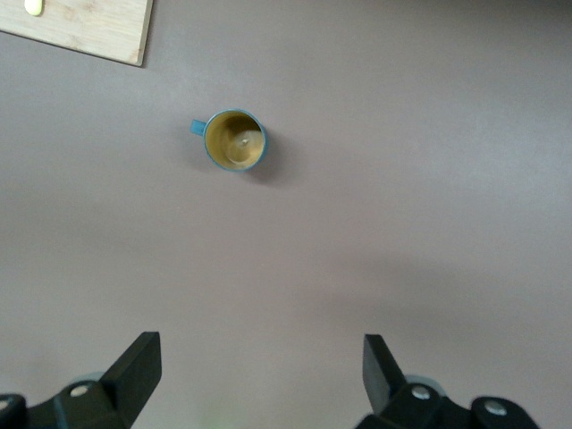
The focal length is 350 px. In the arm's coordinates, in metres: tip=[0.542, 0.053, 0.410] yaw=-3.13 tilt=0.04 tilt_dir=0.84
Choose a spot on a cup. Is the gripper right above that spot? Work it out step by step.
Cup: at (233, 134)
Where the gripper would land: (286, 215)
Error right in the image ≈ -0.083 m
Error up in the image ≈ 0.131 m
Image right, in the arm's axes = (cos(yaw), sin(yaw)) = (cos(-3.13), sin(-3.13)) = (-1.000, -0.012)
Image up, in the arm's axes = (-sin(yaw), cos(yaw)) = (0.012, -1.000)
Move = error right × image right + error up × image up = -0.083 × (-1.000, -0.012) + 0.131 × (0.012, -1.000) = (0.085, -0.130) m
Goal = tip + move = (0.542, 0.053) + (0.085, -0.130) = (0.627, -0.077) m
Length of the move = √(0.085² + (-0.130)²) = 0.155 m
Lined up (within 0.02 m)? 0.155 ≥ 0.02, so no
